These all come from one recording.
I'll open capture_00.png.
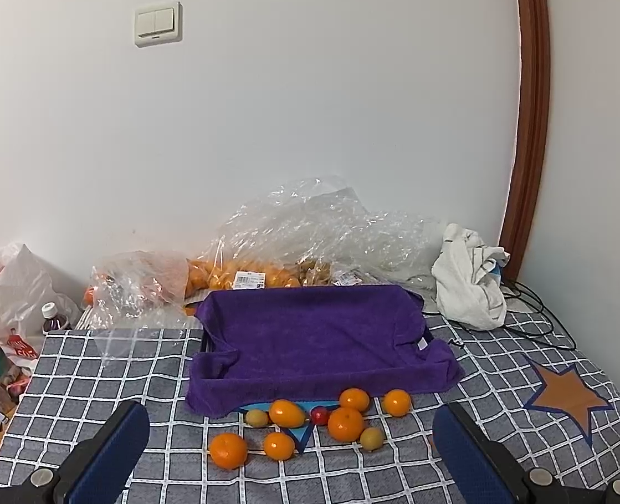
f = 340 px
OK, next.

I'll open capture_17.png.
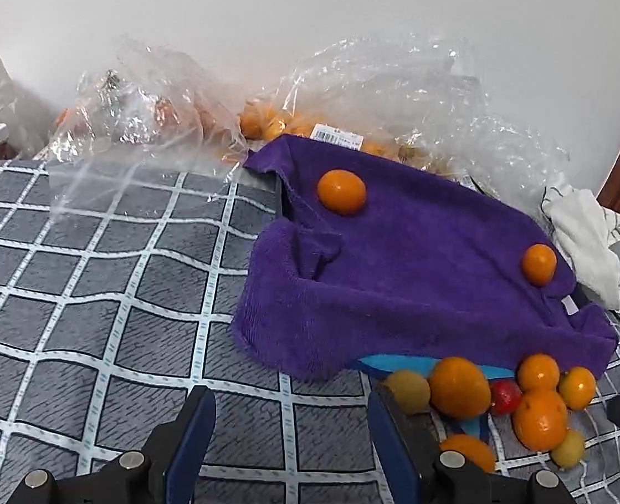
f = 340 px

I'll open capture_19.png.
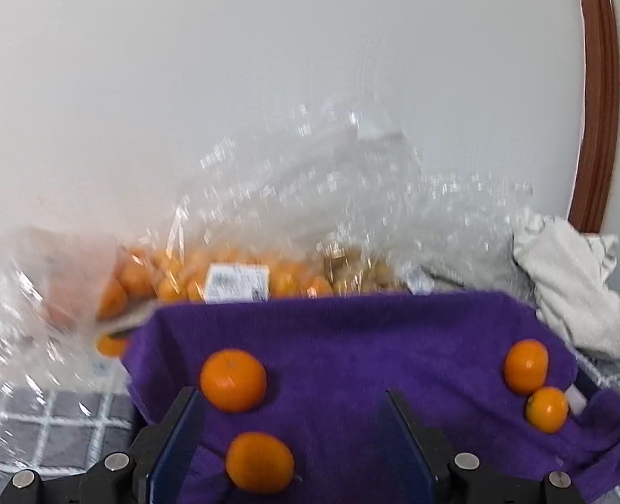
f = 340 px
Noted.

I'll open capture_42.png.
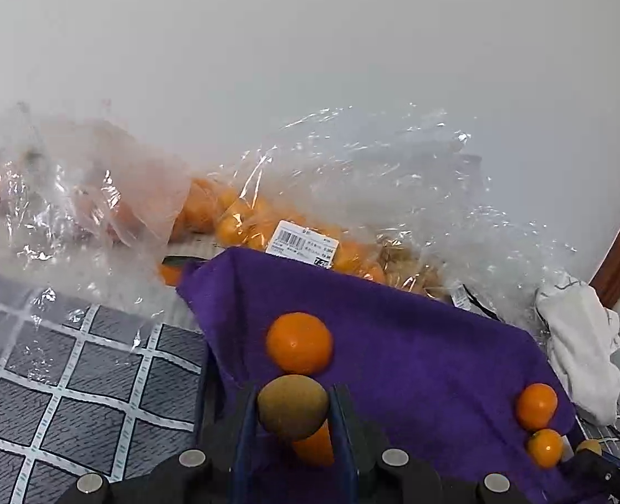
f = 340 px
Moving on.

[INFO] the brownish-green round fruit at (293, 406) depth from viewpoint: 102 mm
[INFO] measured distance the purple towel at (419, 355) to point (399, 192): 185 mm
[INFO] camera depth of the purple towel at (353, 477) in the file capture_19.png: 154 mm
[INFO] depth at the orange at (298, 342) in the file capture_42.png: 192 mm
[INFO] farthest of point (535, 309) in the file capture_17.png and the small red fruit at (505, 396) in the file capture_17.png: point (535, 309) in the file capture_17.png
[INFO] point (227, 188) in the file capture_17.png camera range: 268 mm
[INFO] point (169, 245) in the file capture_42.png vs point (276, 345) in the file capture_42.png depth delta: 91 mm
